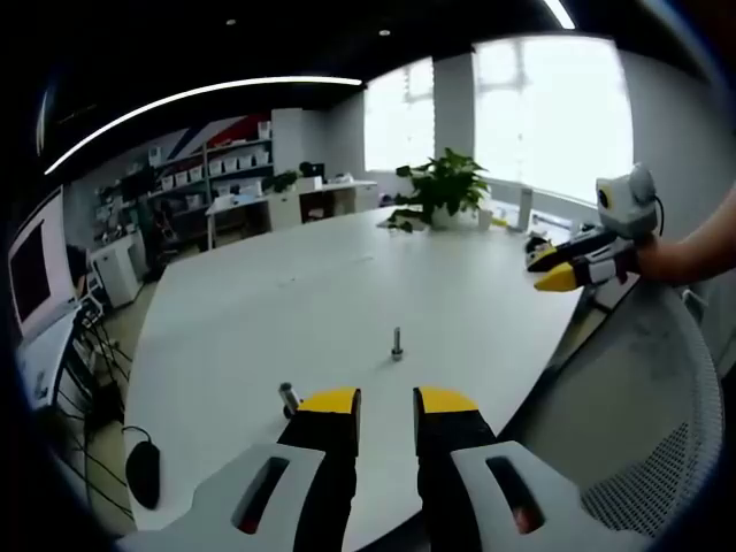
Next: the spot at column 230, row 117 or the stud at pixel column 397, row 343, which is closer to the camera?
Looks like the stud at pixel column 397, row 343.
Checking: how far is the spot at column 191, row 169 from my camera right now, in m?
Somewhere near 3.272 meters.
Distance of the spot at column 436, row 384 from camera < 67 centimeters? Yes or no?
yes
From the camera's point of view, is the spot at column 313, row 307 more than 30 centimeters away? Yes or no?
yes
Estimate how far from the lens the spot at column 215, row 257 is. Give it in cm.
That's 84.2 centimeters.
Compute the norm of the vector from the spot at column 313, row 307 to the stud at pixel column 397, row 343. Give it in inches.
They're about 9.1 inches apart.
